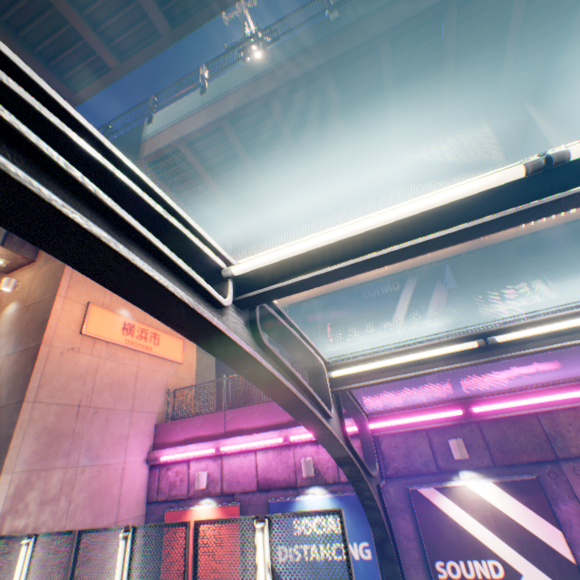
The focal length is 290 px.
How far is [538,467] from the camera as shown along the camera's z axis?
6285mm

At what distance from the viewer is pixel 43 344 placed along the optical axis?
25.8 ft

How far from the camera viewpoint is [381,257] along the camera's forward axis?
7.09 feet

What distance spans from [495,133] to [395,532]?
1189 cm

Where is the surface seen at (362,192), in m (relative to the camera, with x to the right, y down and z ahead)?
(2.78, -3.71, 11.03)

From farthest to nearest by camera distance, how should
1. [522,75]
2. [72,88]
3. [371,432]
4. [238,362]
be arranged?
[522,75] > [72,88] > [371,432] > [238,362]

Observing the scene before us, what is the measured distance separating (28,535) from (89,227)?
26.2 feet

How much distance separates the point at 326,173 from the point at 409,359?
9144 millimetres

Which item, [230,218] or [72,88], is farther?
[230,218]

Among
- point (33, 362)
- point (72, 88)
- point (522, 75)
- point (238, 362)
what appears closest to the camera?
point (238, 362)

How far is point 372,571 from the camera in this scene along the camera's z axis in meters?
6.50

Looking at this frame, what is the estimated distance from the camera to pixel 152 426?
34.0ft

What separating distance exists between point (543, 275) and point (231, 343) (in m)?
33.3

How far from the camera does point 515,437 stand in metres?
6.60

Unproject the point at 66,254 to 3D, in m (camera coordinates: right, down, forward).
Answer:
(-1.08, -0.17, 1.40)

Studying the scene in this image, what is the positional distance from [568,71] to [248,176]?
36.4 ft

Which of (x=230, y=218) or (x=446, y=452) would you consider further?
(x=230, y=218)

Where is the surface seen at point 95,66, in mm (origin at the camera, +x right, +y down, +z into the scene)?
(-5509, -6331, 8219)

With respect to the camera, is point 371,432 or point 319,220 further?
point 319,220

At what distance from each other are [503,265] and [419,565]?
94.4ft

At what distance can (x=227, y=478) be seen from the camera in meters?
8.66

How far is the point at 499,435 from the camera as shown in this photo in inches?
264

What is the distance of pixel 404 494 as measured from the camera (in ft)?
22.8
